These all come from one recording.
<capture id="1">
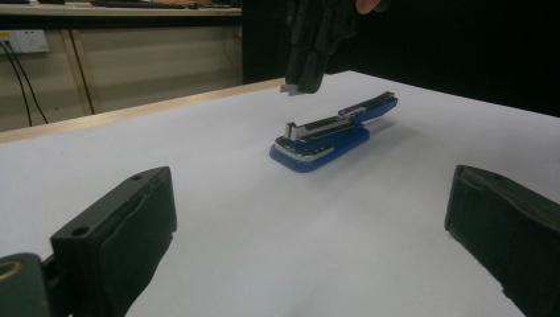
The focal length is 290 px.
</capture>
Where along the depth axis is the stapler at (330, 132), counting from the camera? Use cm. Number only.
32.1
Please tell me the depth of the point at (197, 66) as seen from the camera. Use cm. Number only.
161.9
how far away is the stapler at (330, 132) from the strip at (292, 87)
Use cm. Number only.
7.0
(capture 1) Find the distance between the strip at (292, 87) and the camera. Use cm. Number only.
28.6
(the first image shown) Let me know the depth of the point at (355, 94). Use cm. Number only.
53.8
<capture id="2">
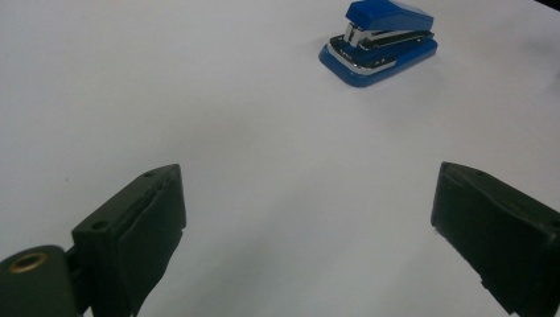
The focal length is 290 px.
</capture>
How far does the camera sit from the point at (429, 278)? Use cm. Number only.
15.7
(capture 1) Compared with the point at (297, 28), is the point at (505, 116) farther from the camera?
Yes
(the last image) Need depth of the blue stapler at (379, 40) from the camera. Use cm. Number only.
25.4
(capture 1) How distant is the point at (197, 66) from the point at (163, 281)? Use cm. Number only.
161.2
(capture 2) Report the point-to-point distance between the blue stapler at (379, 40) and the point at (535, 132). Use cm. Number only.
16.0
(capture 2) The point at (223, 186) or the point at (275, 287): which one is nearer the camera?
point at (275, 287)
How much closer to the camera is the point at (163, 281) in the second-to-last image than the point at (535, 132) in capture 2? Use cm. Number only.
7.7
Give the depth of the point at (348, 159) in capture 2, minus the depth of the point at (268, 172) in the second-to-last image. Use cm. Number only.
-8.6
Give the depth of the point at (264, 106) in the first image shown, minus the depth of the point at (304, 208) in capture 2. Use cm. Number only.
27.8
